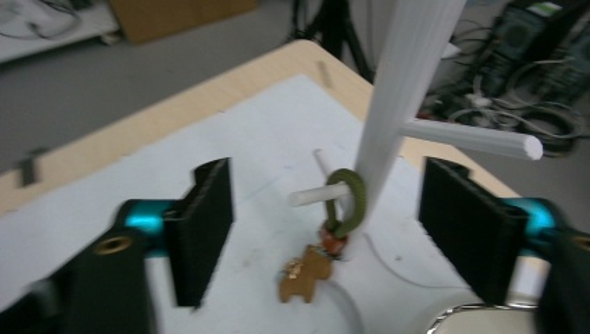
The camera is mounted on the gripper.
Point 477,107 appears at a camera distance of 1272 millimetres.
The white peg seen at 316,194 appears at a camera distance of 145 millimetres.
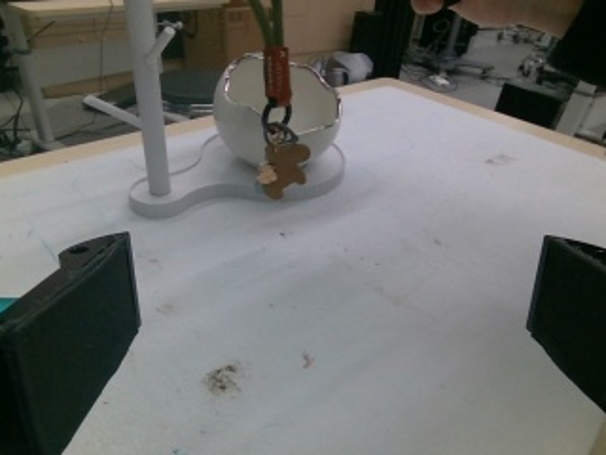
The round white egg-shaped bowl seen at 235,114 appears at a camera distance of 396 millimetres.
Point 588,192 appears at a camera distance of 514 millimetres.
